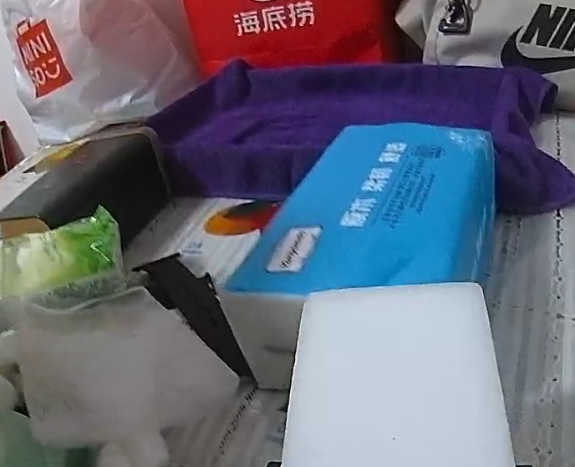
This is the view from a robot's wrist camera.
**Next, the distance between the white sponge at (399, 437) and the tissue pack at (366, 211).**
12.0 centimeters

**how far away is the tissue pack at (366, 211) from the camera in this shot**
20.7 centimeters

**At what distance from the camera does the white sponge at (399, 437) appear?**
9.9 centimeters

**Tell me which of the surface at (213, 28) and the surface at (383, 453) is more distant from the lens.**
The surface at (213, 28)

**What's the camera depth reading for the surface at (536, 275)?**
23.8 centimeters

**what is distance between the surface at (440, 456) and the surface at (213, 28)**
57.5 centimeters

